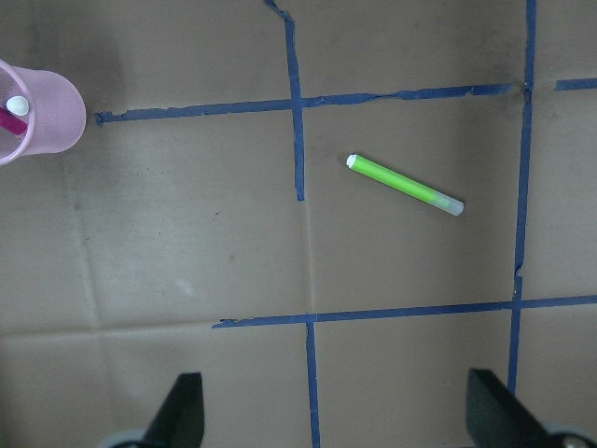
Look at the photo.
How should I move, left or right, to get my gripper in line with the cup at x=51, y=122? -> Should be left.
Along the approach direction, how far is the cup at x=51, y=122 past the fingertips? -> 9.1 inches.
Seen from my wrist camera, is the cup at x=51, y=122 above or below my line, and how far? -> You need 5.0 inches up.
